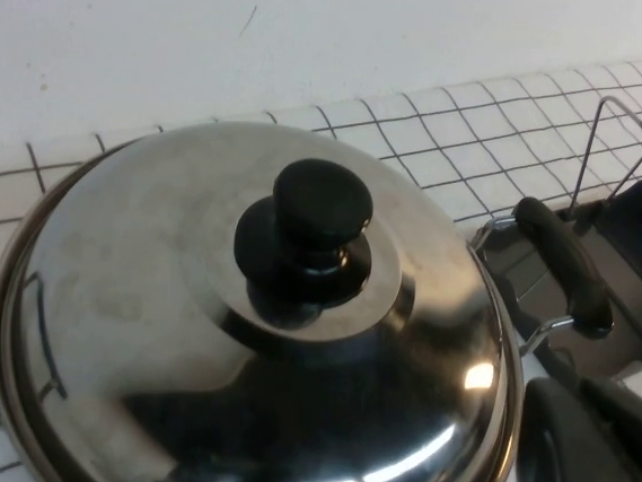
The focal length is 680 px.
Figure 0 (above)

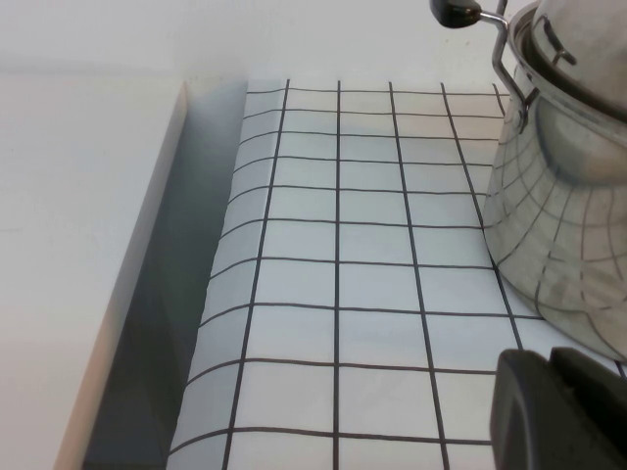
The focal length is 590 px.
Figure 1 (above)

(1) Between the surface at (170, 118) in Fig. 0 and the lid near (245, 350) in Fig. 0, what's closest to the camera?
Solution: lid near (245, 350) in Fig. 0
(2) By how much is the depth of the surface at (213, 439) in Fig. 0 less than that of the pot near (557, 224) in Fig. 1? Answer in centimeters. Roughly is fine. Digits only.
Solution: 8
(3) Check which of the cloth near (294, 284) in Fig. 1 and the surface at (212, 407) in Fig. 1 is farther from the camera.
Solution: cloth near (294, 284) in Fig. 1
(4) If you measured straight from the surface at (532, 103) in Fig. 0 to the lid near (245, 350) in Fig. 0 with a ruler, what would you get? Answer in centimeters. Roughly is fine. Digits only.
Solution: 59
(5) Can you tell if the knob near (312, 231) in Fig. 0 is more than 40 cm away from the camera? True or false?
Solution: false
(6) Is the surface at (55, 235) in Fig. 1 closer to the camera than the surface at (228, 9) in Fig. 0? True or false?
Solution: true
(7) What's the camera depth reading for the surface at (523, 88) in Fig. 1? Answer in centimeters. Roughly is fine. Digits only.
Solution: 32
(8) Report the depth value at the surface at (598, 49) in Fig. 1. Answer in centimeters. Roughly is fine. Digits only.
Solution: 29
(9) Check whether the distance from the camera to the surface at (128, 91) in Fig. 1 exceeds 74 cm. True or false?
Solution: false
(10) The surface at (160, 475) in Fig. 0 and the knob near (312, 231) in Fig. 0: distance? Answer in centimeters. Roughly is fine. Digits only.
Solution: 10
